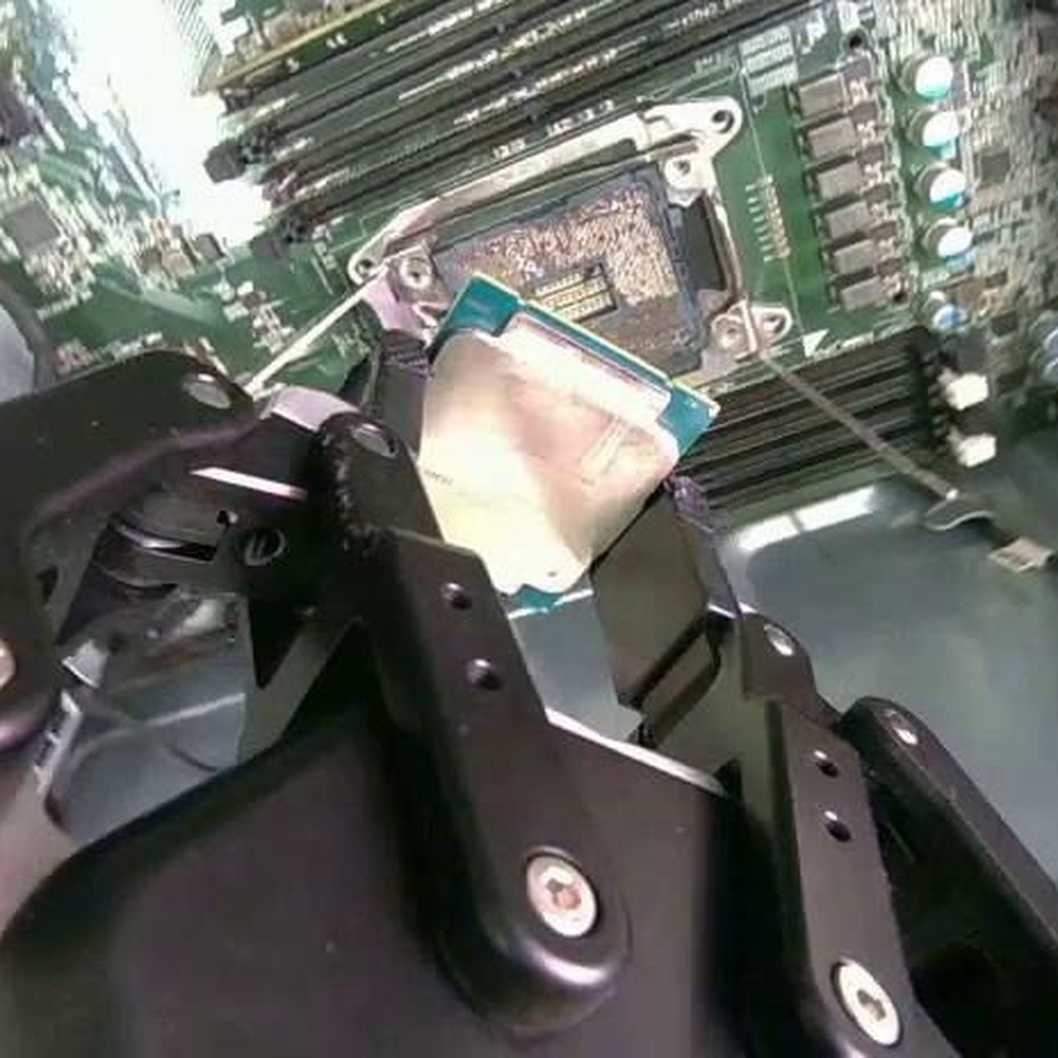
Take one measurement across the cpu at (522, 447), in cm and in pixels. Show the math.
True span: about 4.0 cm
Edge pixels: (424, 392), (635, 511)
Span in pixels = sqrt((635 - 424)^2 + (511 - 392)^2) = 242 px
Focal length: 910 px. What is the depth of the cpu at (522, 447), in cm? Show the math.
Distance = focal length * true span / span in pixels = 910 * 4.0 / 242 = 15.0 cm
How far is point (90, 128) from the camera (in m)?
0.217
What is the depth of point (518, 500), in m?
0.150
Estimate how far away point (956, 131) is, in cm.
20.6
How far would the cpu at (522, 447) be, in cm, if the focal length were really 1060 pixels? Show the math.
Distance = focal length * true span / span in pixels = 1060 * 4.0 / 242 = 17.5 cm
